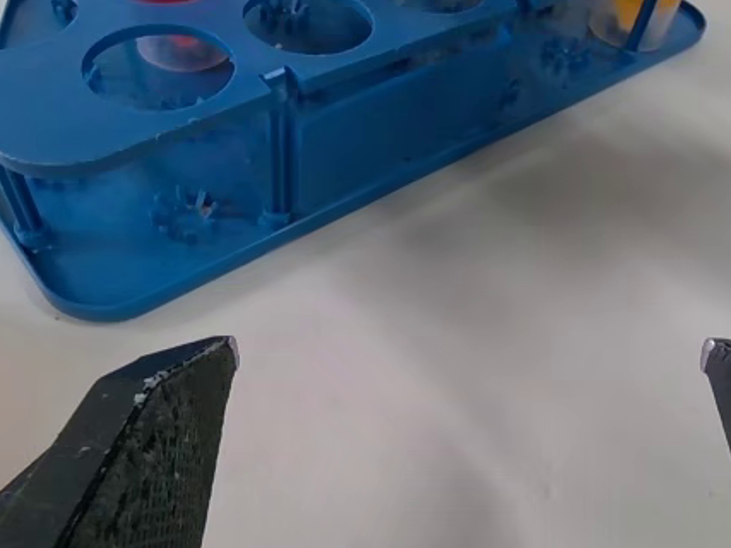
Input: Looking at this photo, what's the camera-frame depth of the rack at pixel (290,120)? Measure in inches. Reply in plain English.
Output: 5.9 in or so.
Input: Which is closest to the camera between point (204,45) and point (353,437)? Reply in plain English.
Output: Point (353,437) is in front.
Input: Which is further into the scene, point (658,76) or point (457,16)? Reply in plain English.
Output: Point (658,76) is further.
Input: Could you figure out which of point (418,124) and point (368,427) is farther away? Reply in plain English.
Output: That would be point (418,124).
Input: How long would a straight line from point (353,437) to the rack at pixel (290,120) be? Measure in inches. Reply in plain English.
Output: The distance is about 2.7 in.
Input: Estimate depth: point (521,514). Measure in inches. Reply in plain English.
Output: About 5.2 in.
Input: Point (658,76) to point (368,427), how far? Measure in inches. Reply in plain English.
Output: About 6.9 in apart.
